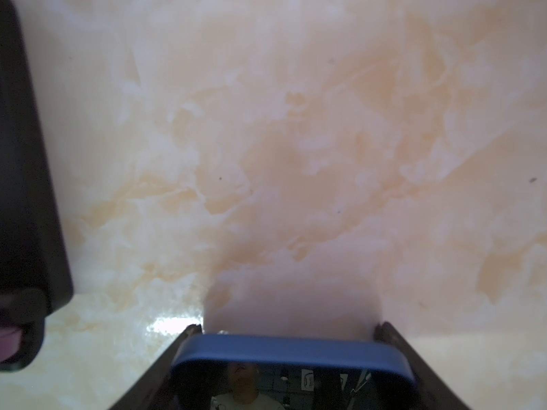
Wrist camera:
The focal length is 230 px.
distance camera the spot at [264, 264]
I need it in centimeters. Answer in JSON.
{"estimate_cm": 9.5}
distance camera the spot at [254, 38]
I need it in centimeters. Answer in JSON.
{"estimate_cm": 7.9}
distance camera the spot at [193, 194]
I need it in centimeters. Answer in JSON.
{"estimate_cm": 9.2}
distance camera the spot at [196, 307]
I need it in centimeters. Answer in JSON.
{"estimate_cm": 10.1}
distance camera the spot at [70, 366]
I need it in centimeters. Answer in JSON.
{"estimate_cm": 11.5}
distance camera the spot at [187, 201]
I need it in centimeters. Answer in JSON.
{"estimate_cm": 9.3}
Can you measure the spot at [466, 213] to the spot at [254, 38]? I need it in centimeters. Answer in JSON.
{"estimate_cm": 9.7}
